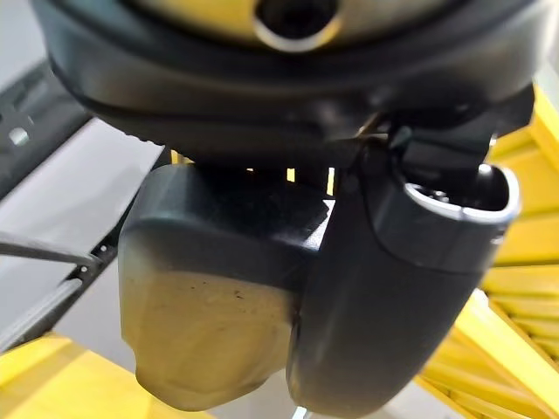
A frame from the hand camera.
Pixel 134,300 appears at a camera distance of 9.2cm.
Relative to the camera, pixel 203,314 sits at a depth of 9.2cm.
Between pixel 317,292 and pixel 143,130, the one that comes first in depth is pixel 143,130.
The distance separating pixel 426,172 and pixel 342,236 is roughly 2.5cm.
Pixel 426,172 appears at a camera distance of 6.0cm.
